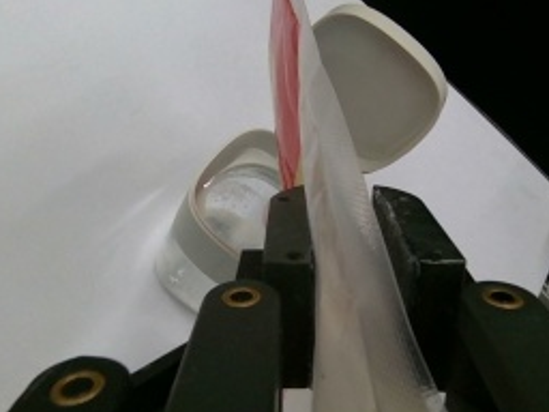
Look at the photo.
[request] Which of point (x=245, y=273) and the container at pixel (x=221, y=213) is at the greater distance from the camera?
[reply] the container at pixel (x=221, y=213)
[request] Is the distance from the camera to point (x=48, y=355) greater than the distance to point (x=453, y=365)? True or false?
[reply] true
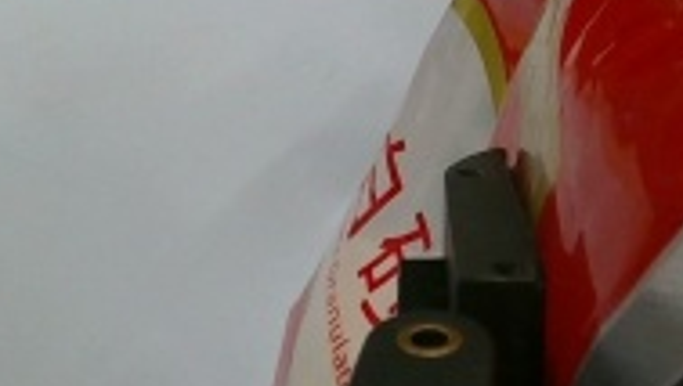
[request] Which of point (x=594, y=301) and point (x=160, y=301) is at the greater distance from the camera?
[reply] point (x=160, y=301)
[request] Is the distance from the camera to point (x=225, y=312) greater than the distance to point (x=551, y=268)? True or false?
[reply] true
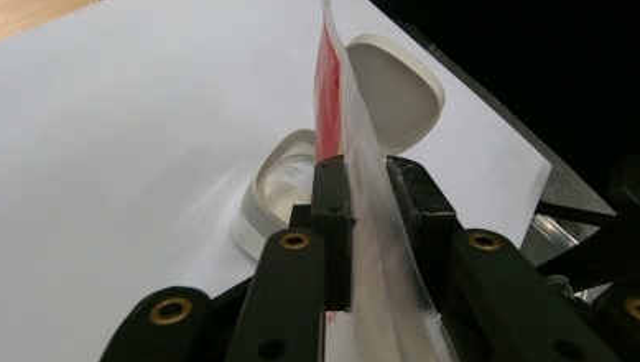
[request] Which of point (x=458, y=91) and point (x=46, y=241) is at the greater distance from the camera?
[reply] point (x=458, y=91)
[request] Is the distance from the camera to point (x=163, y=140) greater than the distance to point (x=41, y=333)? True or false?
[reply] true
